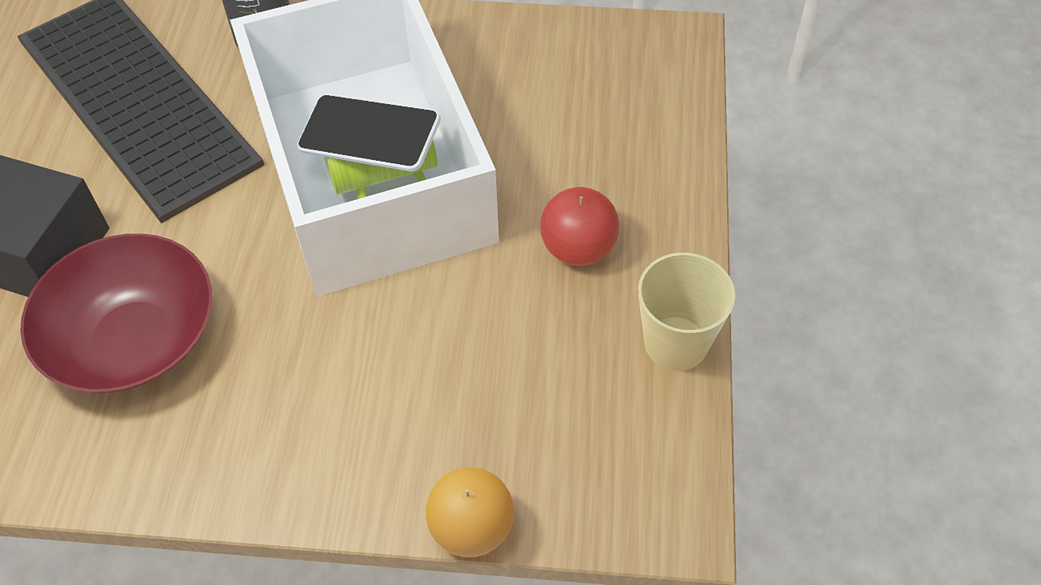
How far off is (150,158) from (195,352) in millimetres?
256

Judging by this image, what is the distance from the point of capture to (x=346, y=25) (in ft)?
4.10

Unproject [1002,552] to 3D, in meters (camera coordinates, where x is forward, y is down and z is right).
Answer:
(1.843, 0.432, 0.801)

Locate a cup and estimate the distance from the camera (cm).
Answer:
(683, 305), 110.6 cm

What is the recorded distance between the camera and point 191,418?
1068mm

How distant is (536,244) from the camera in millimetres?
1178

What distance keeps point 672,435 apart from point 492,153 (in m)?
0.40

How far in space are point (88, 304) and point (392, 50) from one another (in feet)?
1.48

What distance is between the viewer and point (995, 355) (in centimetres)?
205.2

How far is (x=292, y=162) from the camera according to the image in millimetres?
1241

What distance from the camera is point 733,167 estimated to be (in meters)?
2.31

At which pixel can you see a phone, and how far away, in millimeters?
(369, 132), 1124 millimeters

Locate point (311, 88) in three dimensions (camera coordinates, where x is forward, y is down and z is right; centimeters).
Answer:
(130.4, -24.0, -24.5)

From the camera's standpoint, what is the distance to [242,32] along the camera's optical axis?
1190 mm

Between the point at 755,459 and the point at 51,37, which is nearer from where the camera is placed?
the point at 51,37

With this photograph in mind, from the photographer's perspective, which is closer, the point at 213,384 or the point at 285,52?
the point at 213,384

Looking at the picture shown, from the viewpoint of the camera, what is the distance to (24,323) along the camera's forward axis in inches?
42.12

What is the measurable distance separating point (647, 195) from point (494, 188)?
0.650 ft

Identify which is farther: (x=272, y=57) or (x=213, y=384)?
(x=272, y=57)
